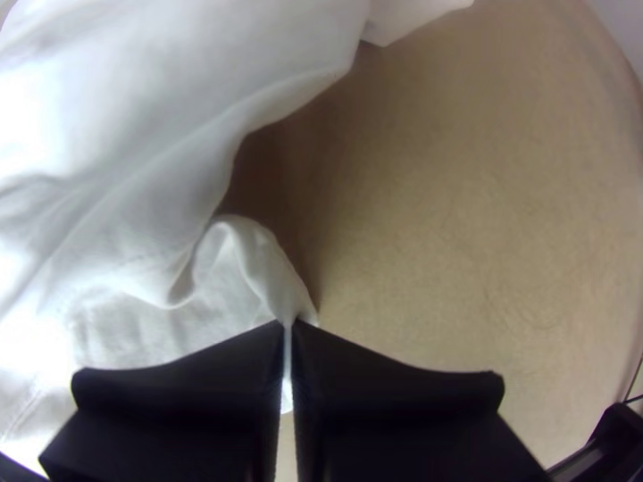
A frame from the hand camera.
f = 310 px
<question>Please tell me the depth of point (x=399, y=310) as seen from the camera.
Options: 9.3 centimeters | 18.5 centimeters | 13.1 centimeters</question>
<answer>13.1 centimeters</answer>
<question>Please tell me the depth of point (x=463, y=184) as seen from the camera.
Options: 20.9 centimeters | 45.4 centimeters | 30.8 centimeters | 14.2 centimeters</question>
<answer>14.2 centimeters</answer>
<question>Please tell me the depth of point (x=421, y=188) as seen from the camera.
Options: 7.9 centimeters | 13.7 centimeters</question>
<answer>13.7 centimeters</answer>
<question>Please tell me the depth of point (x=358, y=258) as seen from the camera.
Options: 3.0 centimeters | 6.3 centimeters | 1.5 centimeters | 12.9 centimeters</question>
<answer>12.9 centimeters</answer>
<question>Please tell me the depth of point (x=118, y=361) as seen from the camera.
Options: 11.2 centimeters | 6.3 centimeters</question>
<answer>11.2 centimeters</answer>
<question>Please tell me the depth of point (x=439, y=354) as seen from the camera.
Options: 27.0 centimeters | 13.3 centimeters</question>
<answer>13.3 centimeters</answer>
